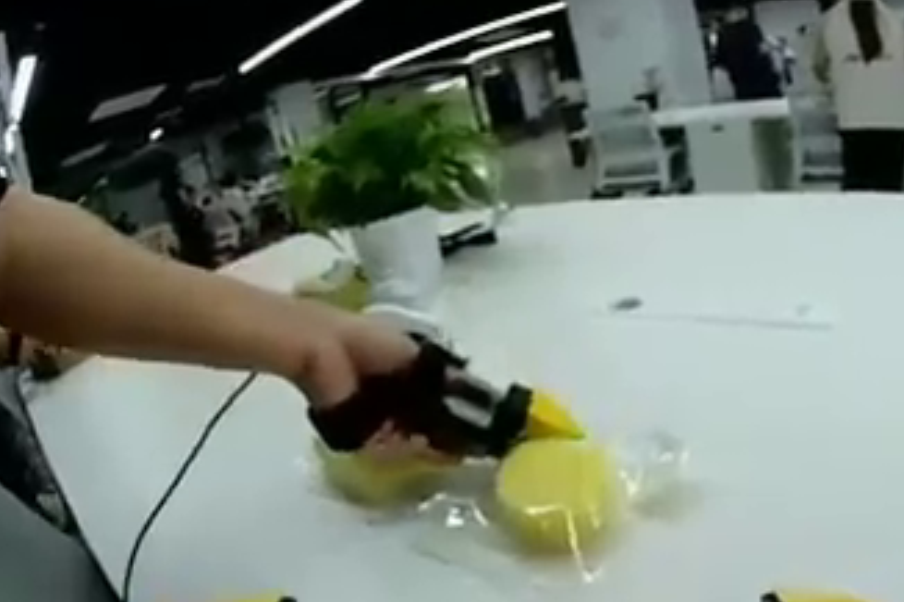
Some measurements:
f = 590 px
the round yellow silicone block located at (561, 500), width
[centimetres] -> About 7.7 centimetres.
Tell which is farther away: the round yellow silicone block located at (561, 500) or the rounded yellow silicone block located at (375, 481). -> The rounded yellow silicone block.
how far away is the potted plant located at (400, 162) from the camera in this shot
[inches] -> About 34.5 inches.
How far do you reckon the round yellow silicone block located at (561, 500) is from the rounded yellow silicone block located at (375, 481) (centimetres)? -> About 16.6 centimetres.
